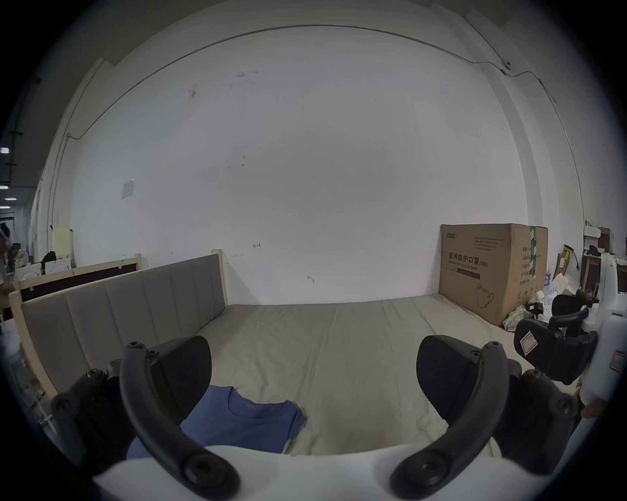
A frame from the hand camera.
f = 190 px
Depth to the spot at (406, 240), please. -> around 110.8 cm
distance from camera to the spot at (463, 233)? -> around 86.9 cm
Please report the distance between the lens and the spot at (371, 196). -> around 108.4 cm
